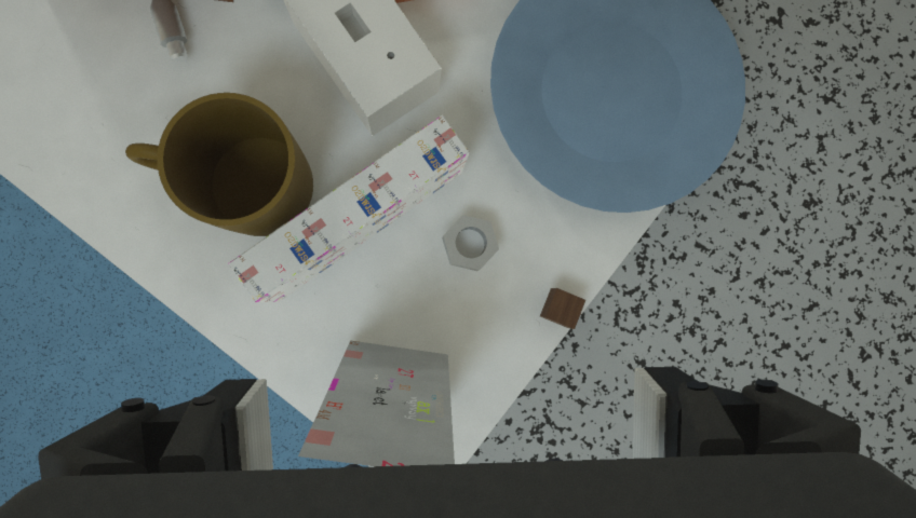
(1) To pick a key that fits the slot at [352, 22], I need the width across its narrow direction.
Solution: ~0.6 inches
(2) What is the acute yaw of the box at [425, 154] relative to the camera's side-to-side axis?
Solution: ~36 degrees
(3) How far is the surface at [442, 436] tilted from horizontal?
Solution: ~77 degrees
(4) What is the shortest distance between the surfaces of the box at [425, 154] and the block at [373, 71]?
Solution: ~1.3 inches
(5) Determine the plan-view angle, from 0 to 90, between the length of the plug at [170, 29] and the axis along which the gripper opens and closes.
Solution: ~73 degrees
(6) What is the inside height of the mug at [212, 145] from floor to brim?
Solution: ~3.8 inches
